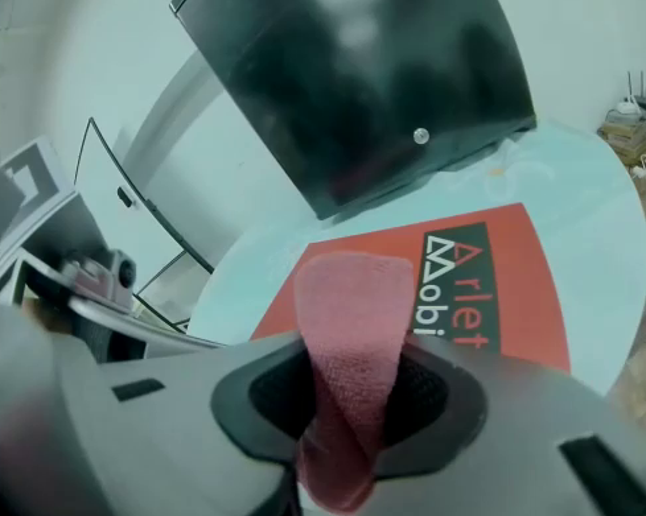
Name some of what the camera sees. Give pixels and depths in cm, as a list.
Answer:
- pink cloth (354,309): 7.5 cm

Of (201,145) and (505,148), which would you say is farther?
(201,145)

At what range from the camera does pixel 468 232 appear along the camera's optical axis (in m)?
0.125

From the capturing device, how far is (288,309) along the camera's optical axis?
20.5 centimetres

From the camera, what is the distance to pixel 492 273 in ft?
0.316

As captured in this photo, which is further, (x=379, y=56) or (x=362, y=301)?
(x=379, y=56)

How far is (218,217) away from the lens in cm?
110.9

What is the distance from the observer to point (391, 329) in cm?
7.4

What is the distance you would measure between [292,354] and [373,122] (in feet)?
0.849

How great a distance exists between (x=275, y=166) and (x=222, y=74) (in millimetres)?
692

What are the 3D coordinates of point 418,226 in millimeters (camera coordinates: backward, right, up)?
(-166, 86, 28)

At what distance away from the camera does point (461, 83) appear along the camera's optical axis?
151mm

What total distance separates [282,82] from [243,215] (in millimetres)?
959

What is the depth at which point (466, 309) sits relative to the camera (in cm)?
9.6

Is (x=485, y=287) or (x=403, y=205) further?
(x=403, y=205)

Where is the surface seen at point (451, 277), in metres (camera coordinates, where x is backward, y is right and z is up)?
(-0.115, 0.083, -0.015)

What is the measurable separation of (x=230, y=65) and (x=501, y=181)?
37.9 cm

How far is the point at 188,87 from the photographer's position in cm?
64.8
